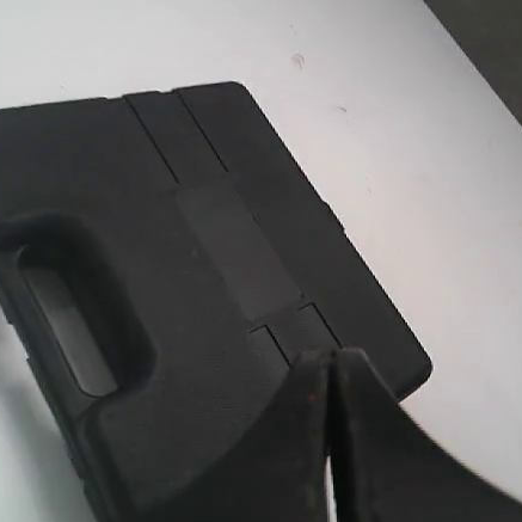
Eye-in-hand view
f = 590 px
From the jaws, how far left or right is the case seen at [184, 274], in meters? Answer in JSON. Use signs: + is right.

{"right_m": -0.083}

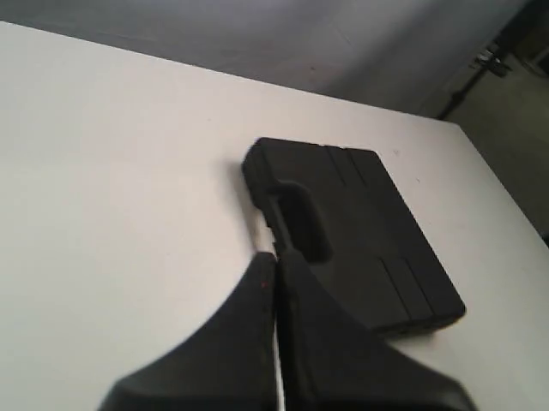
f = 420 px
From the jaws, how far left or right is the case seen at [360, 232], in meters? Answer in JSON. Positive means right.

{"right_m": 0.104}

